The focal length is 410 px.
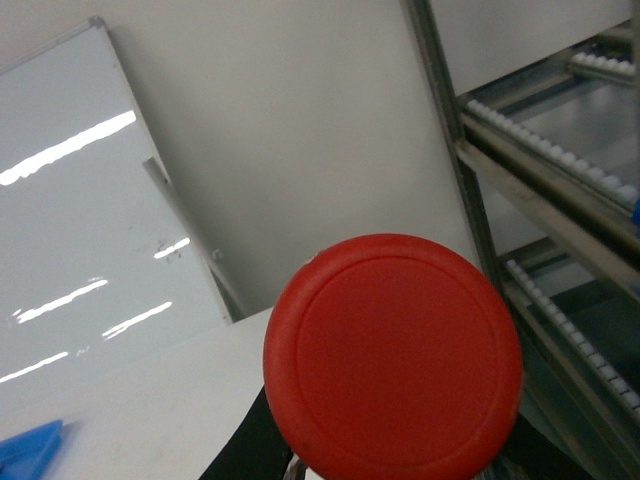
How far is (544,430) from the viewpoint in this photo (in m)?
1.13

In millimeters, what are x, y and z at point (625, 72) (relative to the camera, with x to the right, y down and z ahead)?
(654, -389, 868)

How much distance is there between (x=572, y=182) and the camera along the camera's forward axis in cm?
69.7

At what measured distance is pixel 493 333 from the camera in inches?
2.51

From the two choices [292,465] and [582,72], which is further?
[582,72]

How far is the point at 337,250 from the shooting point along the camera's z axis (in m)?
0.06

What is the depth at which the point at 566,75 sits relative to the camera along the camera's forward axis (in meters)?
1.07

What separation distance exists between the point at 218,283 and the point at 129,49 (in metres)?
0.58

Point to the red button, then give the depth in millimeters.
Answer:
(393, 358), 64 millimeters

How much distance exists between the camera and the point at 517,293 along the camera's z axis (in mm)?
1223

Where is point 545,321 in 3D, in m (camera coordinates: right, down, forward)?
(0.611, 0.199, 1.111)

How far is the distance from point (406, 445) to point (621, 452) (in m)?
1.01

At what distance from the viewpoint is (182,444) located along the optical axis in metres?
0.65

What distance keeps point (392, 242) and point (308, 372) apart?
0.02 metres

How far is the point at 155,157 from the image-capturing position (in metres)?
0.87

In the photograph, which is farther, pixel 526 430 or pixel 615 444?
pixel 615 444

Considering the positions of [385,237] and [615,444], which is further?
[615,444]

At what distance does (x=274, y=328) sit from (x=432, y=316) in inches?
0.96
